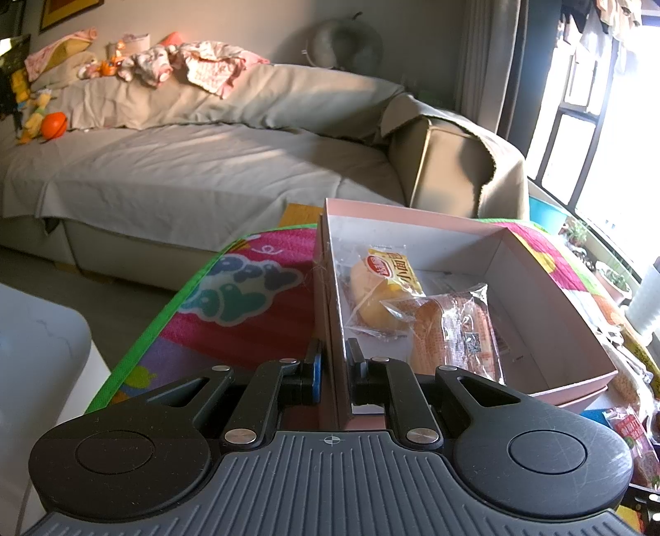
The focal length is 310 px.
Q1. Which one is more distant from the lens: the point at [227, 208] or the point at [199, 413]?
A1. The point at [227, 208] is the farther one.

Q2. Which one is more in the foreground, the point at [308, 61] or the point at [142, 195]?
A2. The point at [142, 195] is closer.

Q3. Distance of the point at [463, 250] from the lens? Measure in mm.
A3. Roughly 282 millimetres from the viewpoint.

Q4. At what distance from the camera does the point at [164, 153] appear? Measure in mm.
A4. It's roughly 743 millimetres from the lens.

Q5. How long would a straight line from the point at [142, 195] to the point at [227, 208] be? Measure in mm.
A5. Roughly 245 millimetres.

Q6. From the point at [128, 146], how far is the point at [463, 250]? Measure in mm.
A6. 1018 millimetres or so.

